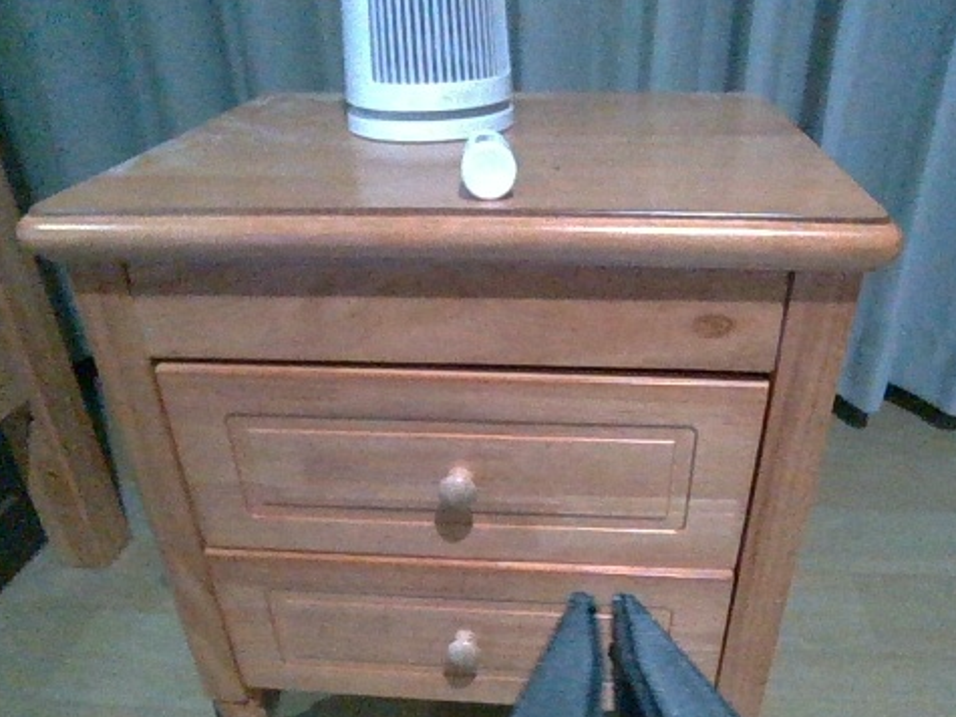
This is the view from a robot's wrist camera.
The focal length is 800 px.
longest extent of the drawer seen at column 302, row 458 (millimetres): 387
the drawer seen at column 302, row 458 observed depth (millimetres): 545
